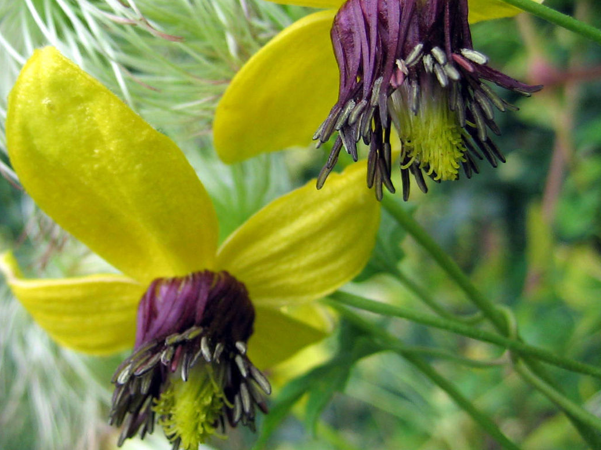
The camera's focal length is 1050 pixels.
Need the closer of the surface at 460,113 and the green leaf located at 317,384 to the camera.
the surface at 460,113

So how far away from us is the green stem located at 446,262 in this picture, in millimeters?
120 mm

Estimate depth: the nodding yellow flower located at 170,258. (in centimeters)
12.2 cm

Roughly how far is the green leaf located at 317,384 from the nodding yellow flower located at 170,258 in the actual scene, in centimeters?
2.5 cm

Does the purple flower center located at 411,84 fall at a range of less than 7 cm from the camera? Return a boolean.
false

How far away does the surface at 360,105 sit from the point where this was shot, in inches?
4.1 in

